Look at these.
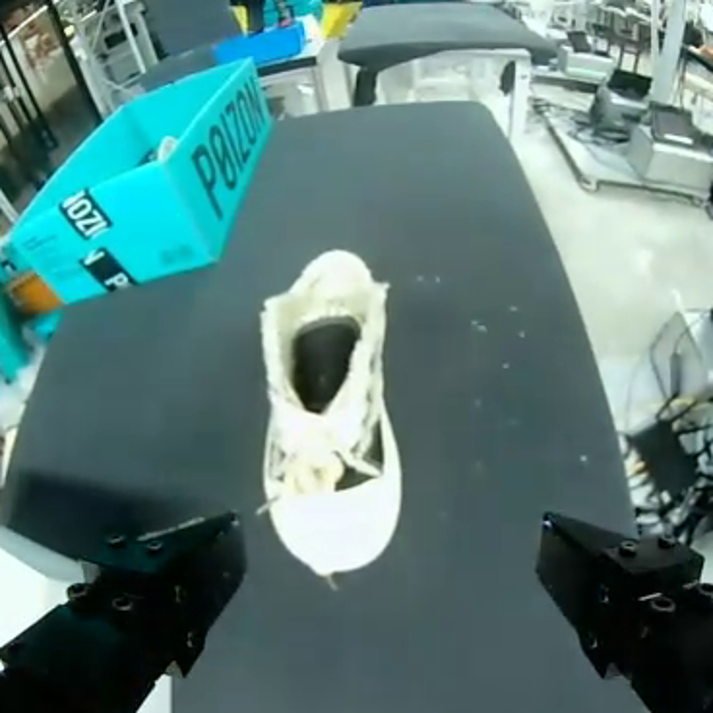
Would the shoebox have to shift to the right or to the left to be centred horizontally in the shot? right
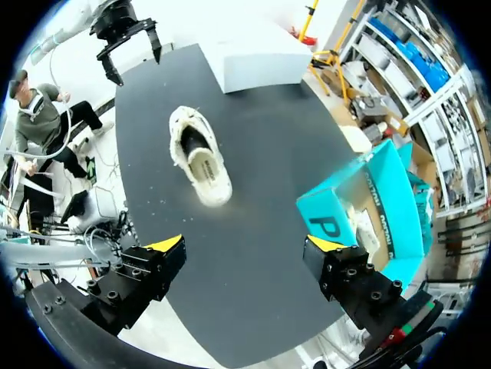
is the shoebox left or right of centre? right
